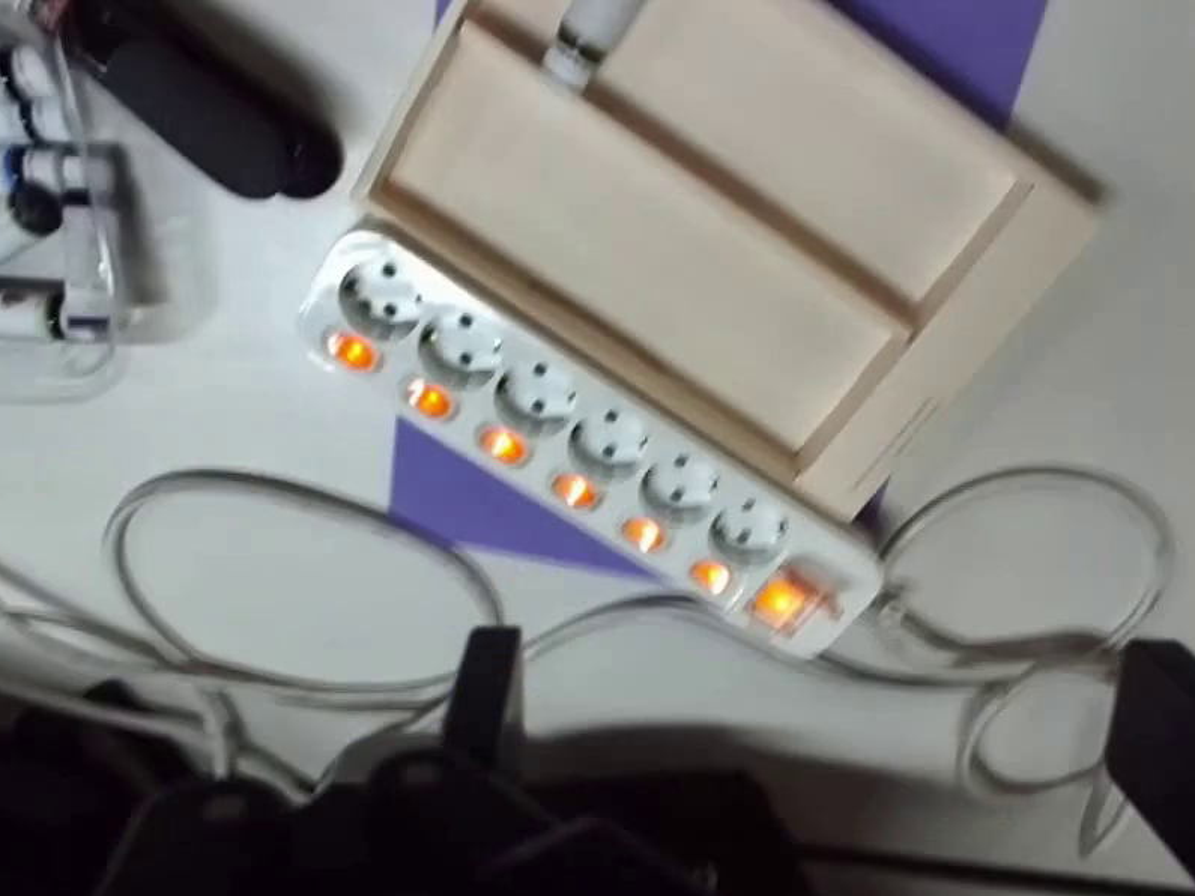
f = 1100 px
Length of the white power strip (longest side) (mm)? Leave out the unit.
310
